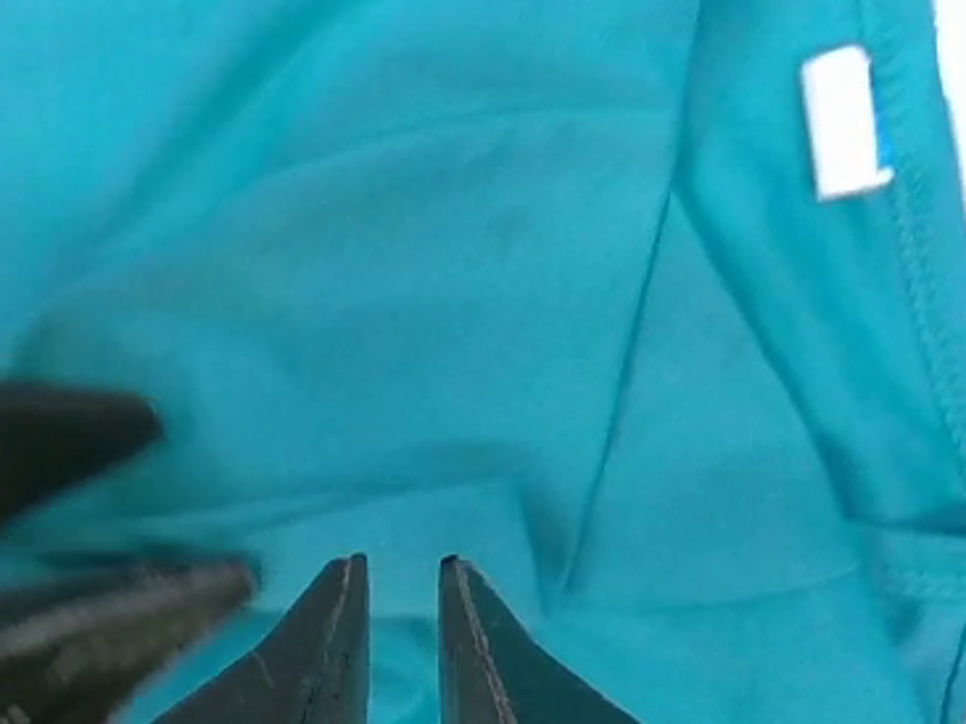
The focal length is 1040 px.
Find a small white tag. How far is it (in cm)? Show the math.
Pixel: (837, 75)
Endpoints: (828, 52), (857, 195)
Span in the image = √((857 - 828)² + (195 - 52)²) = 146 px
Actual span ≈ 2.7 cm
Distance from the camera = focal length · actual span / span in the image = 1040 · 2.7 / 146 = 19.2 cm
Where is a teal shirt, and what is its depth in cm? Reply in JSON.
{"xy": [368, 138], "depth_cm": 21.1}
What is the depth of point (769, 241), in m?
0.206
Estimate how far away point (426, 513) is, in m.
0.219
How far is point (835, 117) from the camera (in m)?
0.193
